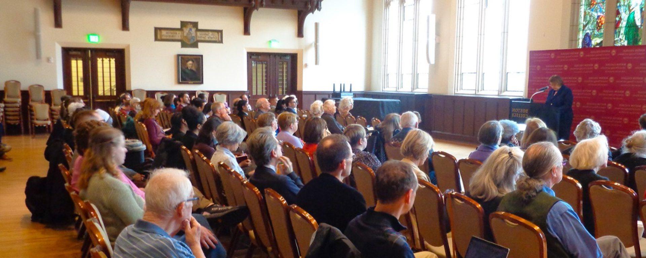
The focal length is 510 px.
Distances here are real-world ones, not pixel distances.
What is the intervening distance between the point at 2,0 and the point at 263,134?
38.9 feet

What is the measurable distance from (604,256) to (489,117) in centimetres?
908

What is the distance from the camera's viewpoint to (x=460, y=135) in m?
12.2

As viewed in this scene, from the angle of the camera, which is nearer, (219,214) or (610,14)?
(219,214)

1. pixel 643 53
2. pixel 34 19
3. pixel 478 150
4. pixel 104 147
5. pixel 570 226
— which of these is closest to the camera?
pixel 570 226

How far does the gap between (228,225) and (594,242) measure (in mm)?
2009

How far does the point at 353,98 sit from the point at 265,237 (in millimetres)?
9392

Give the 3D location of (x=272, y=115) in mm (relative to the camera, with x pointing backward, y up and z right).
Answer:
(-5992, 156, -592)

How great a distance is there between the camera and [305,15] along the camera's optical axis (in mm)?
14945

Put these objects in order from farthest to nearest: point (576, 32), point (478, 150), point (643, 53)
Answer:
point (576, 32) > point (643, 53) > point (478, 150)

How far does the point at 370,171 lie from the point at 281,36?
12.1 meters

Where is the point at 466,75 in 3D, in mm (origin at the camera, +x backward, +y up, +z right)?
(-12531, 1330, 3542)

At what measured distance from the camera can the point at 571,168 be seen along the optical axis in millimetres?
3525

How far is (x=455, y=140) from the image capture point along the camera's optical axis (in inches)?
488

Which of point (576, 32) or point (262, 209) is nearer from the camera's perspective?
point (262, 209)

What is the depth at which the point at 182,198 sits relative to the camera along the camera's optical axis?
81.0 inches

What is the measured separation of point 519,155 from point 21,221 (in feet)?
15.6

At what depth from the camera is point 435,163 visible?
439 cm

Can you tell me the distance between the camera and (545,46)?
10047 millimetres

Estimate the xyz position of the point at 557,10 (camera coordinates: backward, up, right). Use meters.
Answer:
(-9.77, 2.28, 4.49)

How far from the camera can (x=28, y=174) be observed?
7402 mm

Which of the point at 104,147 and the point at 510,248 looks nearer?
the point at 510,248

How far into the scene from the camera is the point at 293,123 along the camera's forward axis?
546 cm
